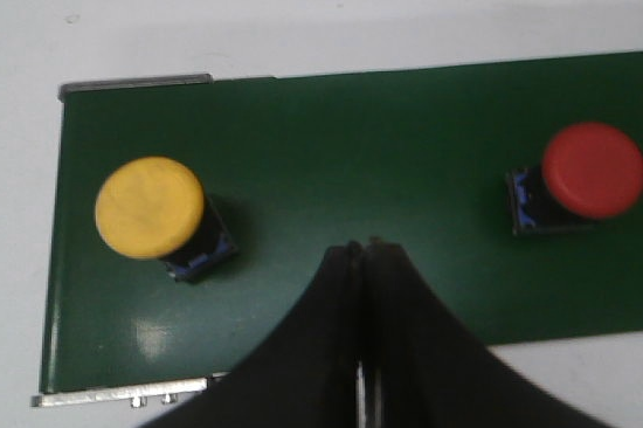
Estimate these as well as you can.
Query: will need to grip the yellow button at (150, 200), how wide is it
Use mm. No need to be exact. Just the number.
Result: 40
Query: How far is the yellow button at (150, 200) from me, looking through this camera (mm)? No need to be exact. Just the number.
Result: 221
